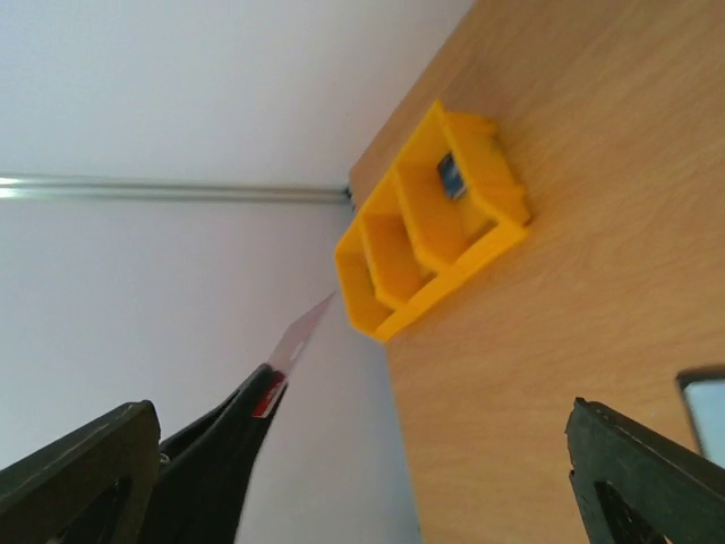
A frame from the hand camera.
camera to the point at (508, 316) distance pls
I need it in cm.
52.5 centimeters

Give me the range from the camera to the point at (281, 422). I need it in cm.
75.9 centimeters

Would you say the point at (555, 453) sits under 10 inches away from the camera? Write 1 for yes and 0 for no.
0

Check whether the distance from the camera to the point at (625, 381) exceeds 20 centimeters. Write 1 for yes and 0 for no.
1

